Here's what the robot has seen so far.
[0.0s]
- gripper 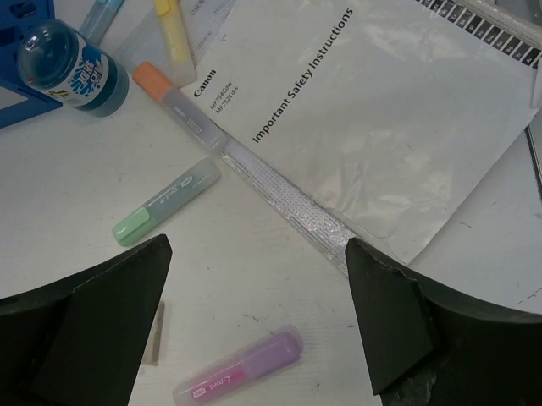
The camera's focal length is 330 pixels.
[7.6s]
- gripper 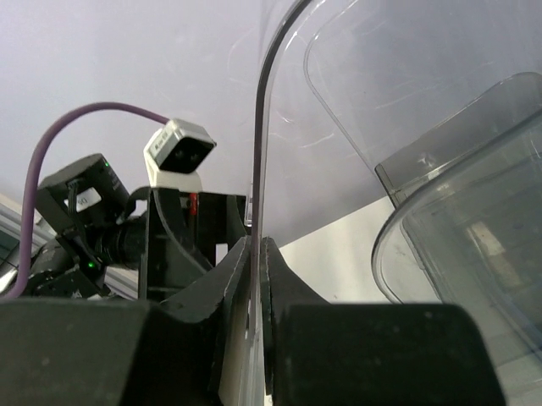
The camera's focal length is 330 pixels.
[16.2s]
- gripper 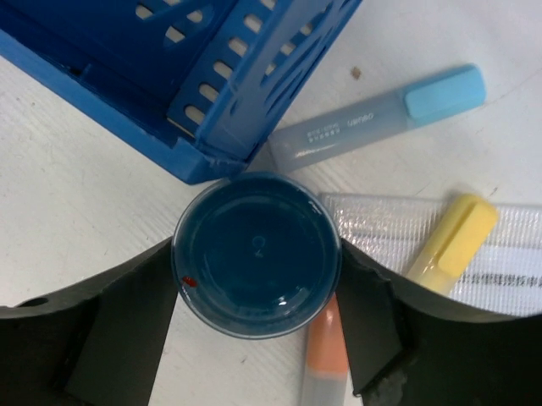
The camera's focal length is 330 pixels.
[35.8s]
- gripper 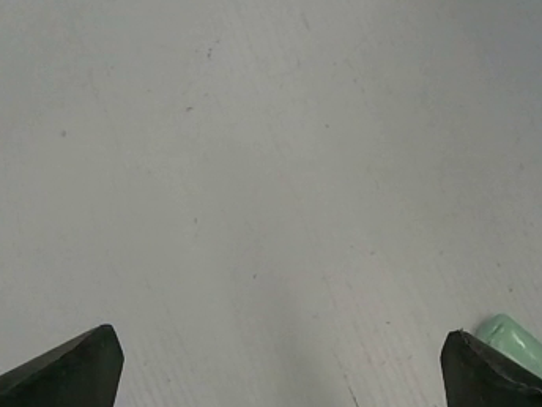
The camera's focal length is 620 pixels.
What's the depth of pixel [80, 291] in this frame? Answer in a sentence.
Pixel [80, 291] sits about 0.303 meters away.
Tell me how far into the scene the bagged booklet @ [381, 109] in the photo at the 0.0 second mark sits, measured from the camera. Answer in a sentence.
It's roughly 0.264 meters from the lens.
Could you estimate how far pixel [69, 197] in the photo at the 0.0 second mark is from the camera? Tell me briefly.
0.347 meters from the camera.
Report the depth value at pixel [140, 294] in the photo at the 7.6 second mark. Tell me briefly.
0.242 meters, roughly.
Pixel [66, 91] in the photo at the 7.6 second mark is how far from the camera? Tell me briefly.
0.496 meters or so.
